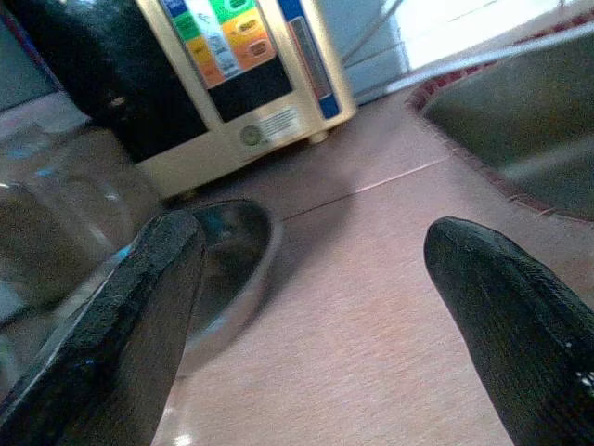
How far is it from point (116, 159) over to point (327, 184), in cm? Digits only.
18.0
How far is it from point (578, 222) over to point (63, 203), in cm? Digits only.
31.3
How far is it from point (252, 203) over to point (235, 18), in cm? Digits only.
16.3
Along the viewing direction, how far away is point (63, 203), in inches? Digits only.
10.6
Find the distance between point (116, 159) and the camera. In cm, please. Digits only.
31.9
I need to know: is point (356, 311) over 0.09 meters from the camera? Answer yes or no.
yes
